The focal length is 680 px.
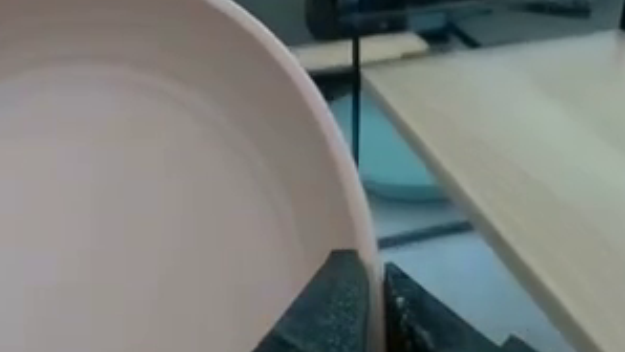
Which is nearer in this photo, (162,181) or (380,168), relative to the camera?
(162,181)

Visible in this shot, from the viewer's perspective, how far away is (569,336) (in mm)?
240

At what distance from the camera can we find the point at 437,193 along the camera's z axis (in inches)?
21.26

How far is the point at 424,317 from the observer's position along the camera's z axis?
0.081 metres

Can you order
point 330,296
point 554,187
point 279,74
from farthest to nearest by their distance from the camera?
point 554,187
point 279,74
point 330,296

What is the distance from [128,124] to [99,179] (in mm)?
16

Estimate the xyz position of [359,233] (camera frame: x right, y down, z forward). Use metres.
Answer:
(0.008, 0.009, 0.112)

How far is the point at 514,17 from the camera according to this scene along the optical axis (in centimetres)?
323.2

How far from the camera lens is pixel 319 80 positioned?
0.725 metres

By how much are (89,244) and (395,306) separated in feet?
0.334

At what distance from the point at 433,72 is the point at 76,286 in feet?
0.958

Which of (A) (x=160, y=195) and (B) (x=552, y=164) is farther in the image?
(B) (x=552, y=164)

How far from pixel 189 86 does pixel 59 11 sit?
0.132 ft

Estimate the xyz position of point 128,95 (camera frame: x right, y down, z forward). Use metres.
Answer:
(-0.047, -0.021, 0.170)

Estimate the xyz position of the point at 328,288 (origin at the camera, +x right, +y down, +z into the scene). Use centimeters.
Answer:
(0.2, 1.5, 9.0)

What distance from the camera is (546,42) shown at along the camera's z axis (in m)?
0.447

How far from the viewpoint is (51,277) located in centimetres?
16.4

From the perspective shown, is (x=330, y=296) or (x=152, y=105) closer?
(x=330, y=296)

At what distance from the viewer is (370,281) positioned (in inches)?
3.71

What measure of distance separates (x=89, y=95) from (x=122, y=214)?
33 millimetres

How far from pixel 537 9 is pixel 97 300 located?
3.459 m

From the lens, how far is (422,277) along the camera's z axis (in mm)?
477

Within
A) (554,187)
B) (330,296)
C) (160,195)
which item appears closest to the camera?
(330,296)
